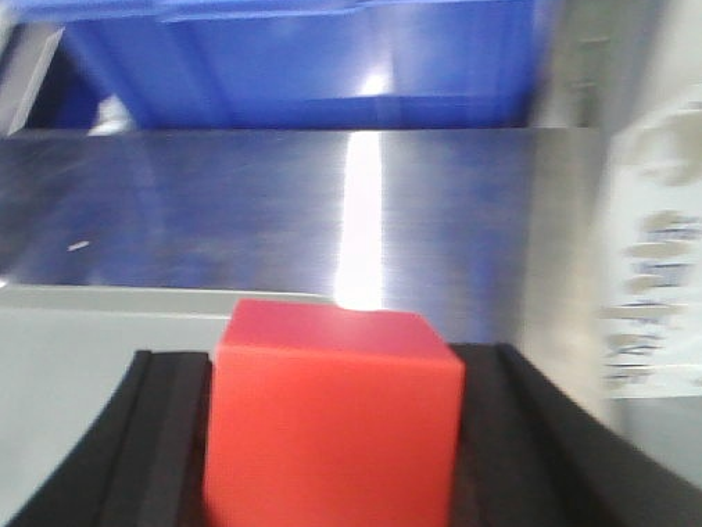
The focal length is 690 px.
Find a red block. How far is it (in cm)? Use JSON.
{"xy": [332, 433], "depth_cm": 9.5}
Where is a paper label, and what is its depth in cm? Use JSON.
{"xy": [683, 260], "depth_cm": 89.7}
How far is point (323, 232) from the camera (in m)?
0.461
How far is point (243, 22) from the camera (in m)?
0.419
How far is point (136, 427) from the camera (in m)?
0.093
